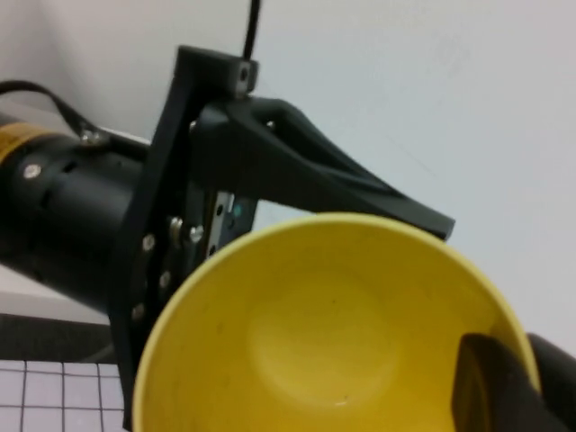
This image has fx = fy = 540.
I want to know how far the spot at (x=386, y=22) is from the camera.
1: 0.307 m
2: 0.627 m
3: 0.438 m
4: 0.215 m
2
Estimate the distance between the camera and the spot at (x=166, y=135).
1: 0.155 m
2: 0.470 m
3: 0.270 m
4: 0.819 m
1
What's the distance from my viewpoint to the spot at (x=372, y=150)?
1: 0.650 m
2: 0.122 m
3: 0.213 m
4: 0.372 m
1
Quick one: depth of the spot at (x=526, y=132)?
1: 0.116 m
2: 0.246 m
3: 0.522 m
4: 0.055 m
3
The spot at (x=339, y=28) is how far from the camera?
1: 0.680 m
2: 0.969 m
1
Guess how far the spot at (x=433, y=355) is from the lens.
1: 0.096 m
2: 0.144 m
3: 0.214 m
2
